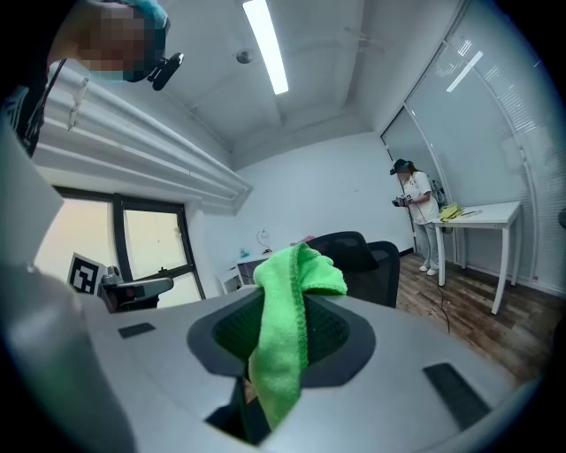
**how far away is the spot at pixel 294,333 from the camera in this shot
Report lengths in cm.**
7.3 cm

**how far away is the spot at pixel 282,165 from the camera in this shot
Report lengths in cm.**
243.6 cm

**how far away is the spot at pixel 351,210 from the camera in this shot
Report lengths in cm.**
217.1 cm

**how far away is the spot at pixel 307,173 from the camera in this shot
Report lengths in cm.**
233.6 cm

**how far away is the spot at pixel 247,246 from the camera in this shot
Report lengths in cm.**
253.3 cm

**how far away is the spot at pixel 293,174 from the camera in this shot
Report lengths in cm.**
238.7 cm

